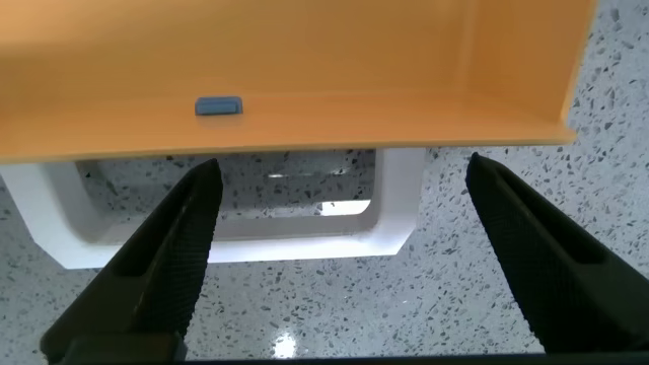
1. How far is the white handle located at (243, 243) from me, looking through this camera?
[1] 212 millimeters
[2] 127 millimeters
[2] 127 millimeters
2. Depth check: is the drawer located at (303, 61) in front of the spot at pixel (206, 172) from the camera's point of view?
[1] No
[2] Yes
[1] No
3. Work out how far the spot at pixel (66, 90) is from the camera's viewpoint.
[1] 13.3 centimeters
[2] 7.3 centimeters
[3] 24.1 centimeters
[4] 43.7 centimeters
[1] 13.3 centimeters
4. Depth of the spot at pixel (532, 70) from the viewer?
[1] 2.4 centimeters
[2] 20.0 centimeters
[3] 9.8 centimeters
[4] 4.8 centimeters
[3] 9.8 centimeters
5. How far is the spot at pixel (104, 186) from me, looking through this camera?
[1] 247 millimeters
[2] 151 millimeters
[2] 151 millimeters
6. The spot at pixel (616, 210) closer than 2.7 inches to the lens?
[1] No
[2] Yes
[1] No
